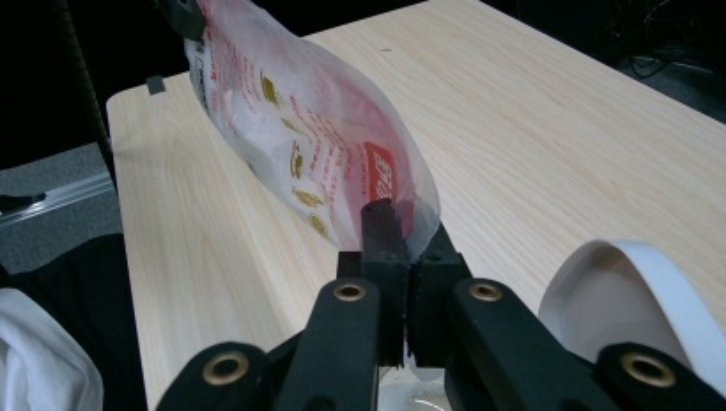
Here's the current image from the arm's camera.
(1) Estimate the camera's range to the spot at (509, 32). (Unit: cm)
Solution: 56.9 centimeters
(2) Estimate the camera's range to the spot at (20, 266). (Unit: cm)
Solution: 109.8 centimeters
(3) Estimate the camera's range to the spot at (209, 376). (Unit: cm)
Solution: 5.4 centimeters
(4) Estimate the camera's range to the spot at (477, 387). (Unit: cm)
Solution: 6.8 centimeters
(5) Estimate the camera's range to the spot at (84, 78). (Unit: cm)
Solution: 38.6 centimeters
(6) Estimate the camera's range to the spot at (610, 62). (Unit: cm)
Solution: 153.4 centimeters
